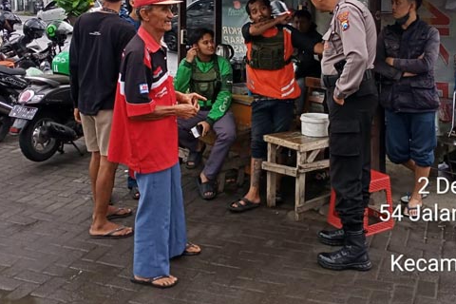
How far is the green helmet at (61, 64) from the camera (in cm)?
642.6
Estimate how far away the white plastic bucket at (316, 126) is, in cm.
460.2
